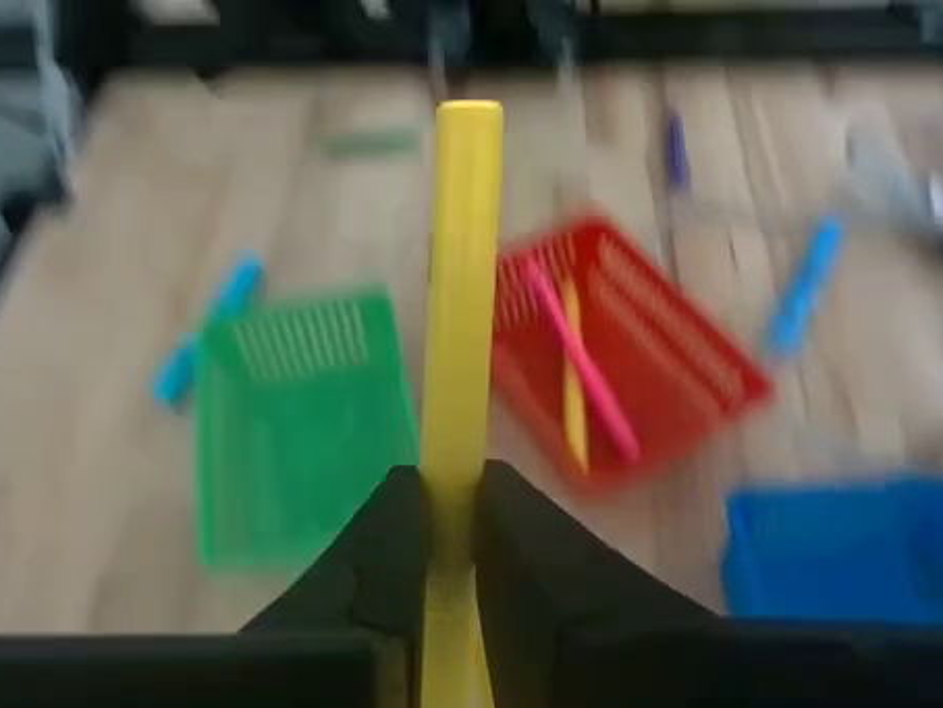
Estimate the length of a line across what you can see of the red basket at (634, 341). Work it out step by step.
True size ≈ 15.2 cm
Edges: (524, 243), (687, 456)
Size in the image = √((687 - 524)² + (456 - 243)²) = 268 px
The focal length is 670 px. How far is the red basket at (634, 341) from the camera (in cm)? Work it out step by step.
Distance = focal length × true size / size in the image = 670 × 15.2 / 268 = 38.0 cm
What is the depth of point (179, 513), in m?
0.387
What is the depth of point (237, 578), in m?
0.364
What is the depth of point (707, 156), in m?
0.503
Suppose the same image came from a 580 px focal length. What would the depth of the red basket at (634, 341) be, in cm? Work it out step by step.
Distance = focal length × true size / size in the image = 580 × 15.2 / 268 = 32.9 cm
